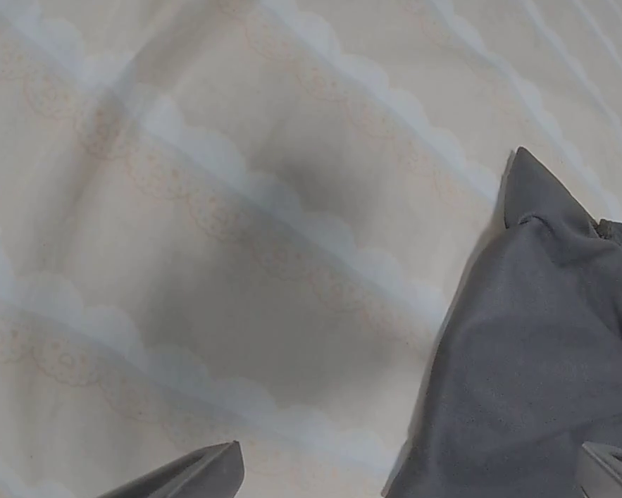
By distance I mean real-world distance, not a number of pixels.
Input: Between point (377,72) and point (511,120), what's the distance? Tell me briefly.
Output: My estimate is 9.2 centimetres.
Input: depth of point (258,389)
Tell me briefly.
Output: Maybe 14.2 centimetres.
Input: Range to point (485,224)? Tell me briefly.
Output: 18.1 centimetres or so.
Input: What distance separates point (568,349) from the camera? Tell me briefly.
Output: Around 17.1 centimetres.
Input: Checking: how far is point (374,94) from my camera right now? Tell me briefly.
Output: I'd say 16.6 centimetres.
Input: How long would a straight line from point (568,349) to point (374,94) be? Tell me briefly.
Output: About 17.7 centimetres apart.
